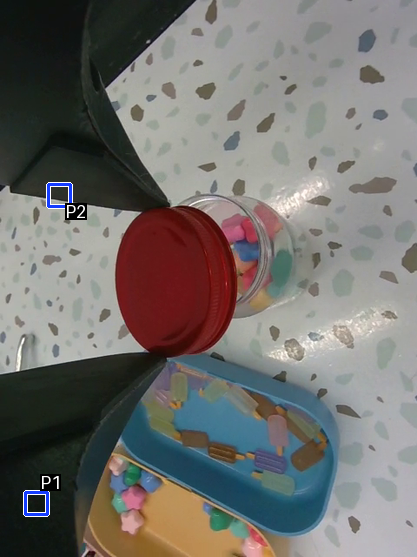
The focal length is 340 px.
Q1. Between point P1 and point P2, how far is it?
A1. 95 mm

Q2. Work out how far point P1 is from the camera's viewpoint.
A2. 51 mm

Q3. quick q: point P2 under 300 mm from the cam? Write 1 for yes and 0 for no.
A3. 1

